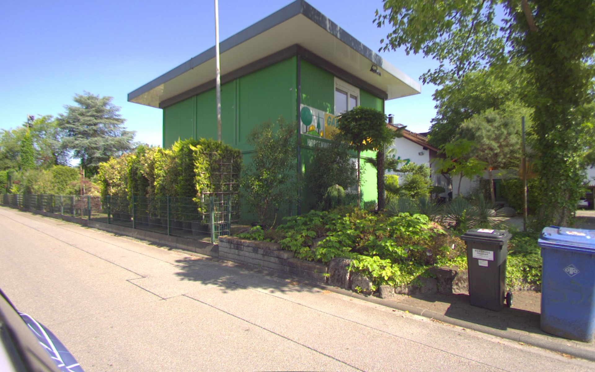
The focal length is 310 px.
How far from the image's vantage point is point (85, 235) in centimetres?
1116

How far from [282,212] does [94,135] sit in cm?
5524

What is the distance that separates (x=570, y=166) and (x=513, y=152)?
50.8ft

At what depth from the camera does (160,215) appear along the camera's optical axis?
9.35m

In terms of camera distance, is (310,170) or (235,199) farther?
(310,170)

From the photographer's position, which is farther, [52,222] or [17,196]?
[17,196]

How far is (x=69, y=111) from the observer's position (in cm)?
4878

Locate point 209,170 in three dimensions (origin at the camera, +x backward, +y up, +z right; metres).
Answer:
(-7.68, 0.35, -2.08)

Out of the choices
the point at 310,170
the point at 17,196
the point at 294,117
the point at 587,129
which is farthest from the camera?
the point at 17,196

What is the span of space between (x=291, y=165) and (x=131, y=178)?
6006 mm

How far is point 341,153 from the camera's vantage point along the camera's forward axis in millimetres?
9462

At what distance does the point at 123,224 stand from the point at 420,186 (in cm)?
1189

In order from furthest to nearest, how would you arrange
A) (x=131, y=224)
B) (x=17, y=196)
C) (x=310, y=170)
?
(x=17, y=196) → (x=131, y=224) → (x=310, y=170)

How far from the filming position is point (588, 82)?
5.48 meters

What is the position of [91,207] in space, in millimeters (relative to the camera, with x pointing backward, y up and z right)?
(-13344, -928, -8677)

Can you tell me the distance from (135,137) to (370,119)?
56567 millimetres

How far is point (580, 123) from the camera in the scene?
217 inches

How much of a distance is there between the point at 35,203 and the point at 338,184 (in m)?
23.9

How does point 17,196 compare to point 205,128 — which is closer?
point 205,128

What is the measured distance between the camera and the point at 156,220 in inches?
364

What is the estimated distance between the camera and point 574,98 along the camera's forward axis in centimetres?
565

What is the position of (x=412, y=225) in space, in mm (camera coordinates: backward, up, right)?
(-5649, -715, 2185)

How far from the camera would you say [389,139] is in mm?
9615
